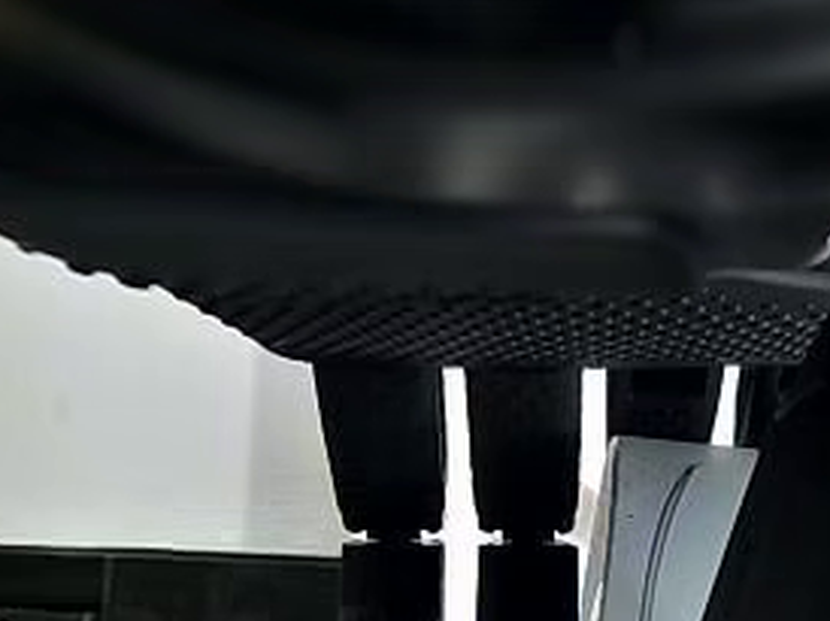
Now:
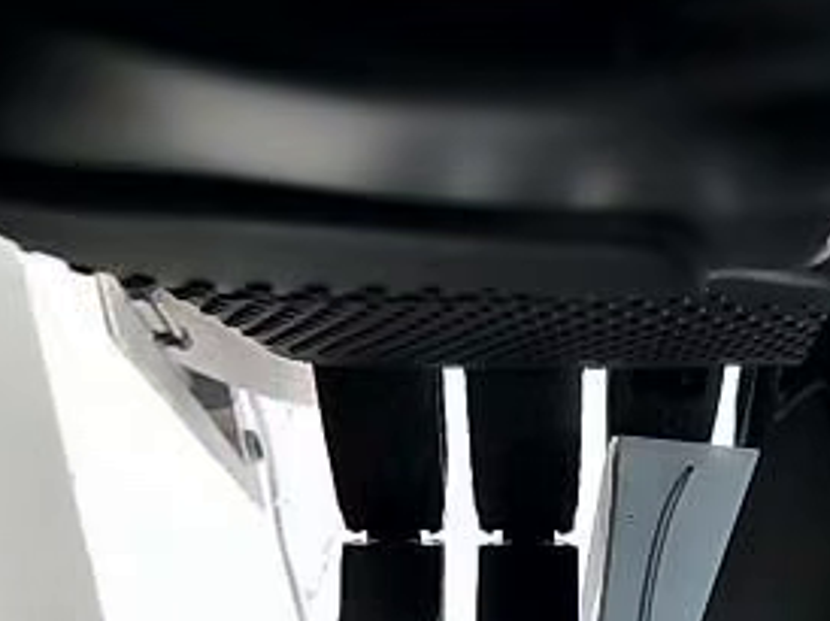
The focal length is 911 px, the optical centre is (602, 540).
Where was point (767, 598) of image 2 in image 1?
on the gripper
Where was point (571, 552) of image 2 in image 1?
moved
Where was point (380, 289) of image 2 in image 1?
on the gripper
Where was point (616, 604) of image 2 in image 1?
moved
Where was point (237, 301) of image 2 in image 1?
on the gripper
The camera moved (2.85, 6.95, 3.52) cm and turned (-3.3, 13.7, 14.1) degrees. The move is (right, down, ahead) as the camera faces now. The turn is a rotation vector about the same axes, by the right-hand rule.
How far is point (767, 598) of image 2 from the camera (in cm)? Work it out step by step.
In image 1: it moves with the camera, so can't triangulate
Estimated depth ≈ 7.3 cm
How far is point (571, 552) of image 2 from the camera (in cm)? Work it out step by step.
In image 1: it moved, so can't triangulate
Estimated depth ≈ 14.4 cm
